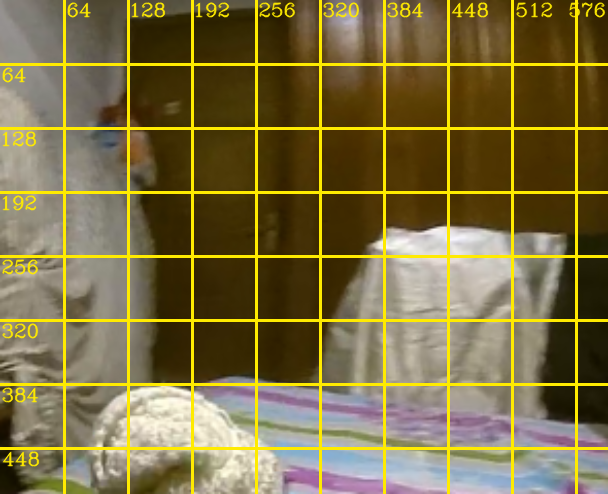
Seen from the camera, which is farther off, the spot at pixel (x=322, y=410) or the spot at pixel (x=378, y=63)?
The spot at pixel (x=378, y=63)
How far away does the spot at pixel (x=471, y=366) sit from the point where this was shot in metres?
1.60 metres
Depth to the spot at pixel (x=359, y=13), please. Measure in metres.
2.24 metres
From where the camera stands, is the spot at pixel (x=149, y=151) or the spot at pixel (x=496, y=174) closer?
The spot at pixel (x=496, y=174)
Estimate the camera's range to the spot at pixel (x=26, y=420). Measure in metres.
1.23 metres
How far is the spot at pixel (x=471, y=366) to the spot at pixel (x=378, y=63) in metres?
1.24 metres
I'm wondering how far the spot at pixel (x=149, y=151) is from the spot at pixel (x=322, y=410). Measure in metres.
1.93 metres
